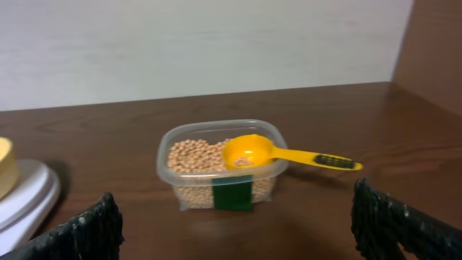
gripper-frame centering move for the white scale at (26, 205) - 9 inches left, 5 inches down
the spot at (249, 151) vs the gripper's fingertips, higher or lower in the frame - higher
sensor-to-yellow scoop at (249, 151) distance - 12 inches
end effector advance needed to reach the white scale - 5 inches
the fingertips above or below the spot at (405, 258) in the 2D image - above
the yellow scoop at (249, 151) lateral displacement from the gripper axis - 1 inch right
